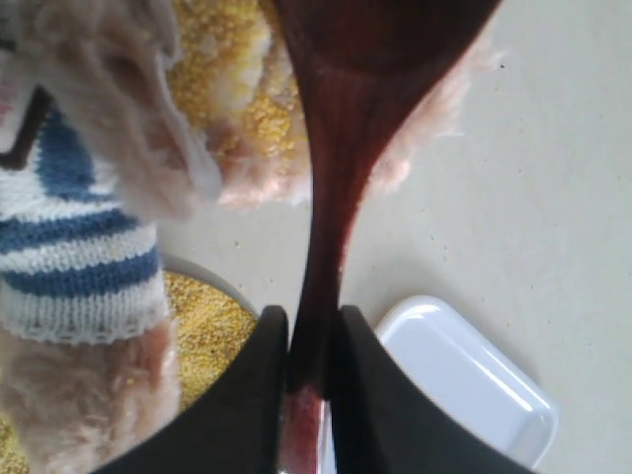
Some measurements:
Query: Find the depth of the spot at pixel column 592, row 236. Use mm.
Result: about 360 millimetres
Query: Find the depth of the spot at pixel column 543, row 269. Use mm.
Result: about 348 millimetres
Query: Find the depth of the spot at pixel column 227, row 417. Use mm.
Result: about 72 millimetres
